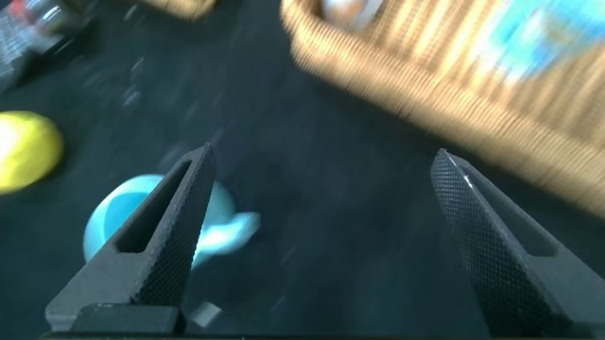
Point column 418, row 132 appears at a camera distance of 0.29m.
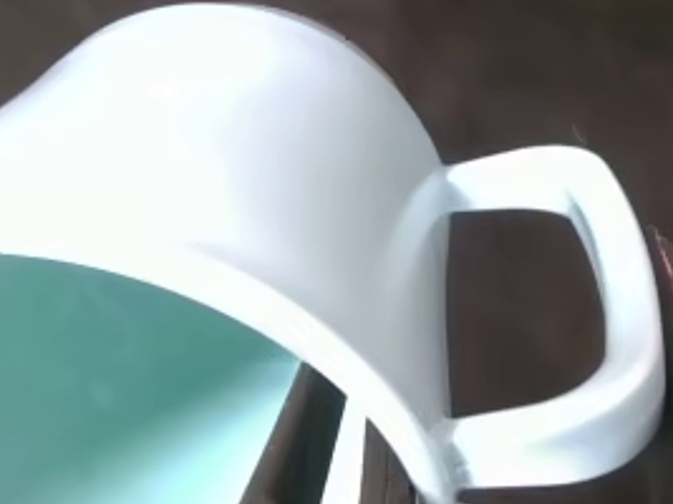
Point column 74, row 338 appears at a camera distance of 0.14m.
